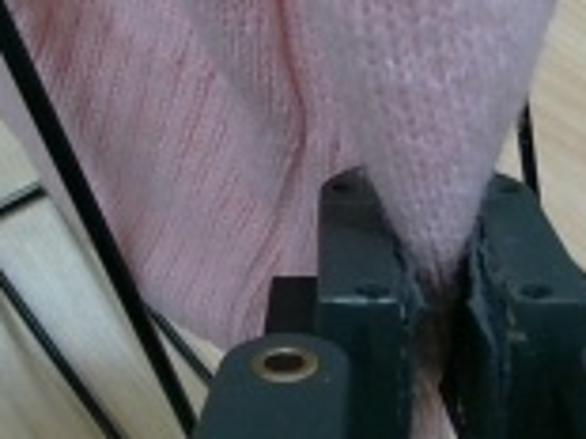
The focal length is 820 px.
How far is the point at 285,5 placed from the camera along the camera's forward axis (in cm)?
10.4

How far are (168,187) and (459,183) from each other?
0.071m

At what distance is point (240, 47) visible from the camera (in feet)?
0.357

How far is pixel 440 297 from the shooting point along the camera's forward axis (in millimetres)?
95

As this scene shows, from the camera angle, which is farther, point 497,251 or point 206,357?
point 206,357

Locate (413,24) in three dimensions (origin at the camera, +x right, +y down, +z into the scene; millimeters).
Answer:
(12, -19, 79)

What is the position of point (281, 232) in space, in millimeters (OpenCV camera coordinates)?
(-2, 2, 135)

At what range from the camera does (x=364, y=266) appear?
0.085 metres

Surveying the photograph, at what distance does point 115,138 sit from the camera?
147mm

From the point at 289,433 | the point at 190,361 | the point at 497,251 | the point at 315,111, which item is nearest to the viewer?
the point at 289,433

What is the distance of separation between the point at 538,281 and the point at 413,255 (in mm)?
17

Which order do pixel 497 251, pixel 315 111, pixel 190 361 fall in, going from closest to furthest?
pixel 497 251 → pixel 315 111 → pixel 190 361

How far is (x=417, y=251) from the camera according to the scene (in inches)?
3.65

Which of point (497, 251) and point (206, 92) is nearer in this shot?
point (497, 251)

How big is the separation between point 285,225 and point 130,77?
1.39 inches

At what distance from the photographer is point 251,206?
137 millimetres

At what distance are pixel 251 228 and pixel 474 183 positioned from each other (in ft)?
0.189

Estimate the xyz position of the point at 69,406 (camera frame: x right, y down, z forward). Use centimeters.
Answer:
(-6.6, 5.6, 25.5)

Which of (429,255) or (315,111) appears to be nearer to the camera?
(429,255)

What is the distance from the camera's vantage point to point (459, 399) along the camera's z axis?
0.301ft

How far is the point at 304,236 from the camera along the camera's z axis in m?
0.132

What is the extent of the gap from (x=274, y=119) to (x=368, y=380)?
0.049 m

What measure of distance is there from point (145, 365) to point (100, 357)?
15 mm
